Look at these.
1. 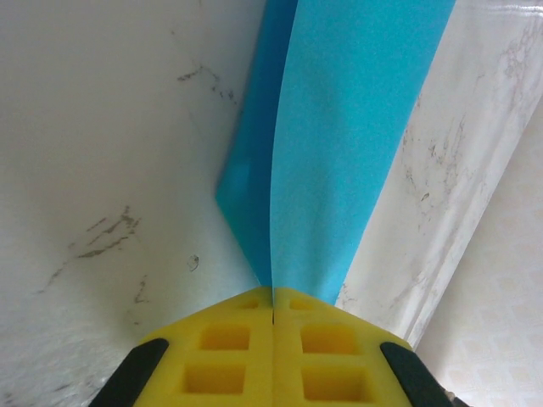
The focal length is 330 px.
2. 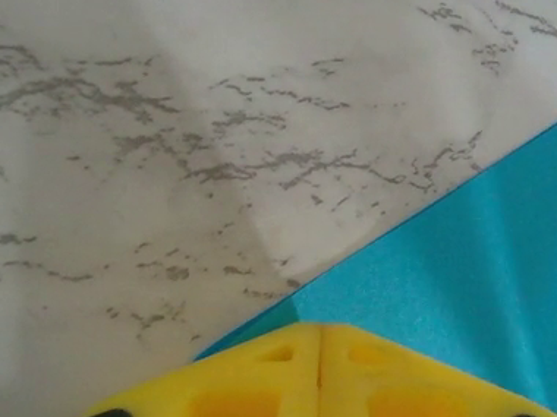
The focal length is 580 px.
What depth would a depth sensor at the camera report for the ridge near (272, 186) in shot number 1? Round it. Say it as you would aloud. ten centimetres
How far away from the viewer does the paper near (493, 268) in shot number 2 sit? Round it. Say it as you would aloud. eleven centimetres
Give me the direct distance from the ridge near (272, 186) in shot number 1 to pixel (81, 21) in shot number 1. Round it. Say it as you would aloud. six centimetres
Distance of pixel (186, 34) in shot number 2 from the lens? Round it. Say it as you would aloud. seven centimetres
